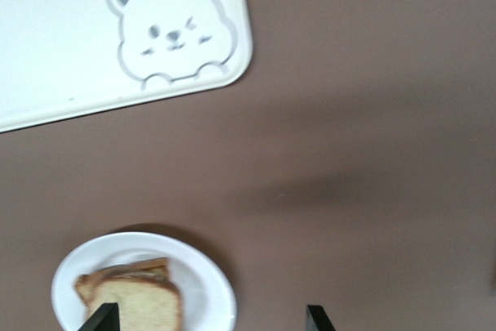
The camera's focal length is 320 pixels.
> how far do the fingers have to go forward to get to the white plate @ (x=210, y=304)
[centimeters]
23.7
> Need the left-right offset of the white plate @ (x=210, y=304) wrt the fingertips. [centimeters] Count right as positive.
-2.1
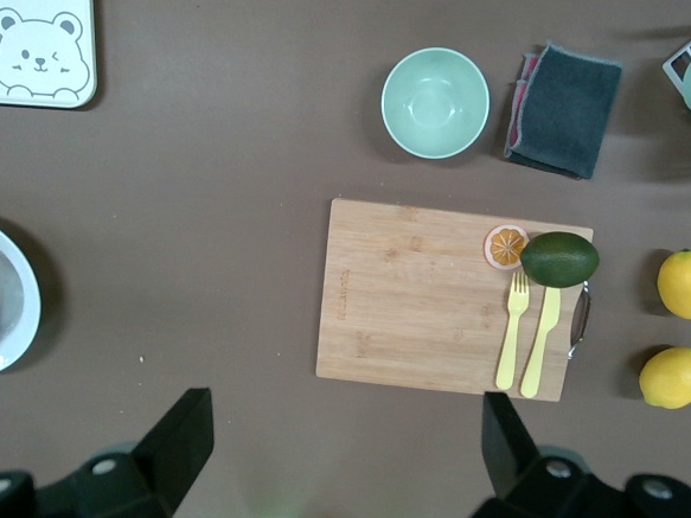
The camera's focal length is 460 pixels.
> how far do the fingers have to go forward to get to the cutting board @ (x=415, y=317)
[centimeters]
42.0
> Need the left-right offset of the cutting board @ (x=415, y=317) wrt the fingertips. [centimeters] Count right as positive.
5.8
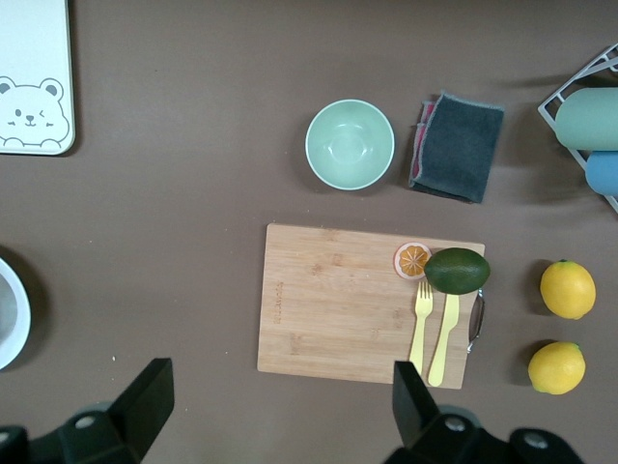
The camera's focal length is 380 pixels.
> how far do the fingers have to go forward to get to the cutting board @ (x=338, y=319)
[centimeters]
40.5
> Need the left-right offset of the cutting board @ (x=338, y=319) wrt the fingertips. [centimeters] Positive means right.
5.7
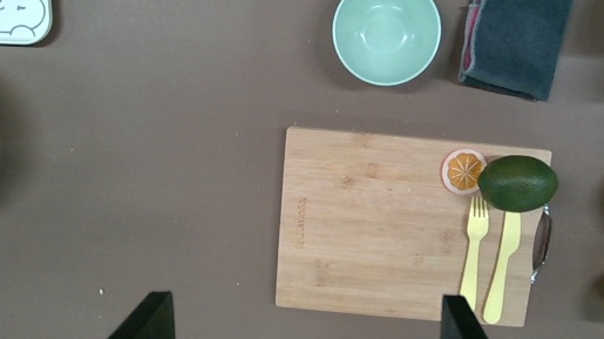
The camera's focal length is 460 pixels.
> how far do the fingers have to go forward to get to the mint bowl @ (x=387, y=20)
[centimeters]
39.5
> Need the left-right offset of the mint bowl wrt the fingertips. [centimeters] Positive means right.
6.9
